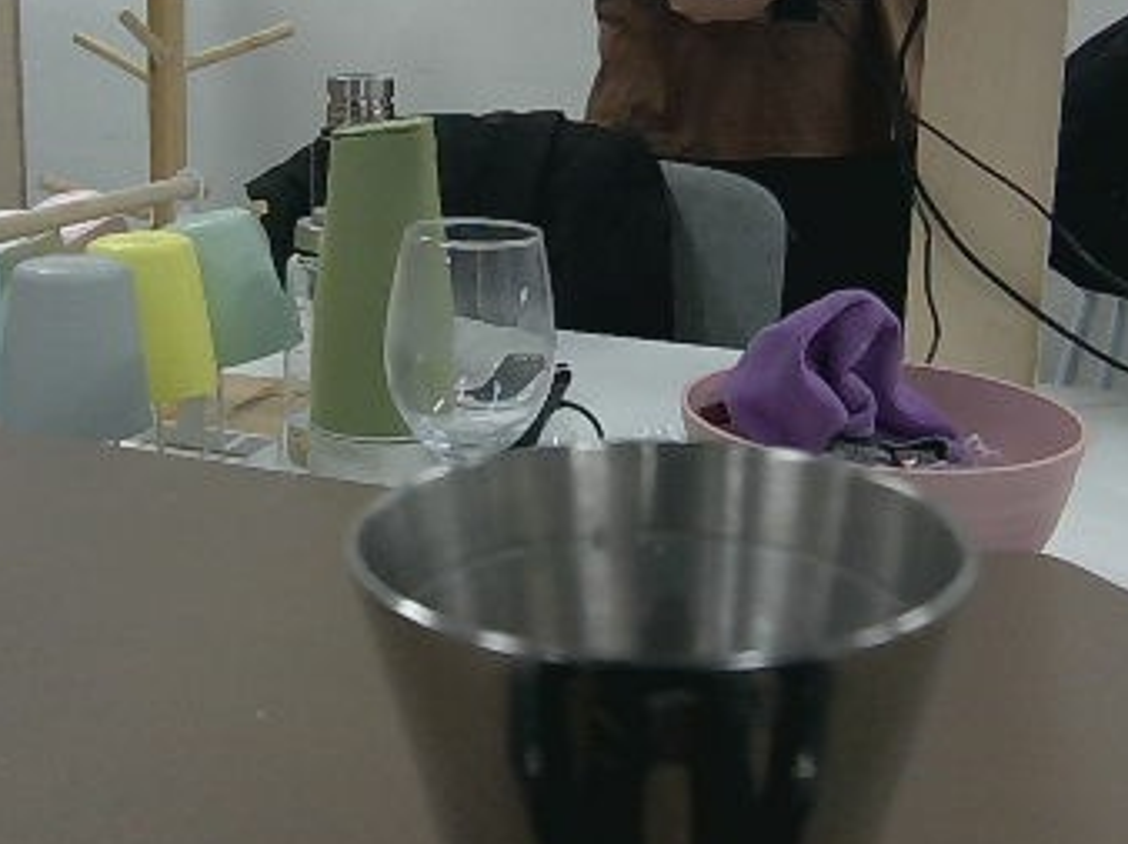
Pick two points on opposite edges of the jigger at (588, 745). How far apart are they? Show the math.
Real size ~ 7.0 cm
Opposite edges: (412, 745), (912, 745)
Size in the image = 912 - 412 = 500 px
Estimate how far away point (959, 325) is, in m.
1.10
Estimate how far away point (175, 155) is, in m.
1.03
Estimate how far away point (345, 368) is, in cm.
73.2
